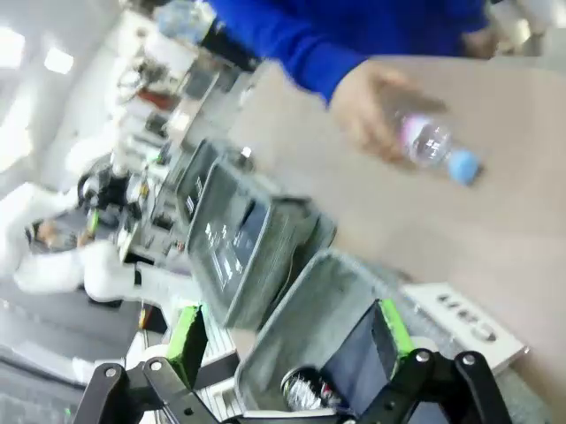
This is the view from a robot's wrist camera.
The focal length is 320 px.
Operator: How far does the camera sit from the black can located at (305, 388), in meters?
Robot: The depth is 0.324m.
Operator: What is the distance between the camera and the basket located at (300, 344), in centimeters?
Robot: The basket located at (300, 344) sits about 38.3cm away.
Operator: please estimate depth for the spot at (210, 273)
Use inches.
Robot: Somewhere near 23.8in.
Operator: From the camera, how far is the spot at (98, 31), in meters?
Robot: Roughly 3.647m.
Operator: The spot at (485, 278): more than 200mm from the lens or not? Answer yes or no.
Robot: yes
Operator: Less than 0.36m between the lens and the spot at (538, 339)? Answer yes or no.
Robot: yes
